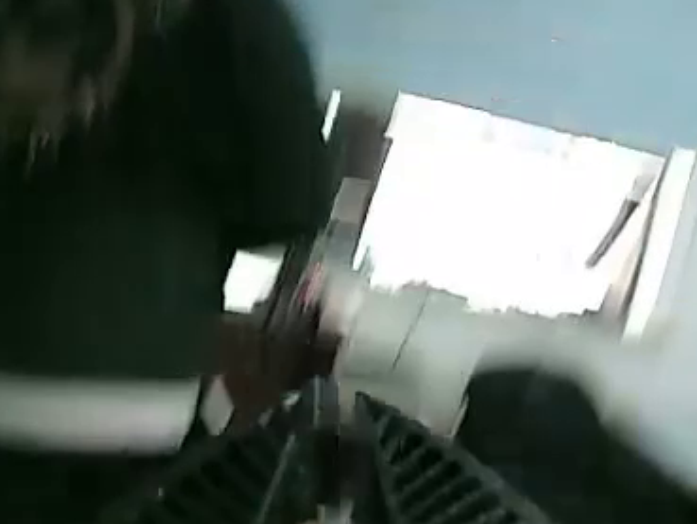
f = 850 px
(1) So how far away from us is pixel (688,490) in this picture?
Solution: 181.2 cm.
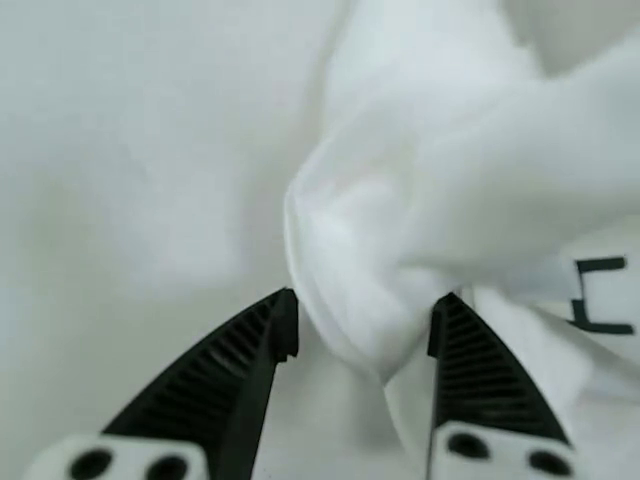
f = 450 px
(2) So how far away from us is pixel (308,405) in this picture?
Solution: 16.4 cm.
